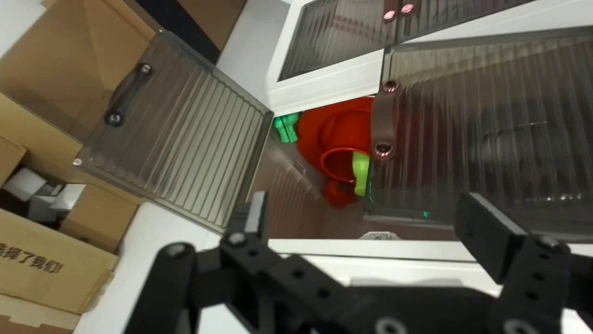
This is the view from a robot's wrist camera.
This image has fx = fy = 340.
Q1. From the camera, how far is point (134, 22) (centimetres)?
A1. 115.5

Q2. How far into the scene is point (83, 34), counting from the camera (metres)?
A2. 1.109

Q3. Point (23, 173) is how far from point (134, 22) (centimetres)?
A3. 60.5

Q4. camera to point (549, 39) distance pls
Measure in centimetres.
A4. 36.5

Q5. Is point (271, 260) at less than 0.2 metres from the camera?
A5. Yes

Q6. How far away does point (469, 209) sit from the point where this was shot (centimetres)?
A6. 14.8

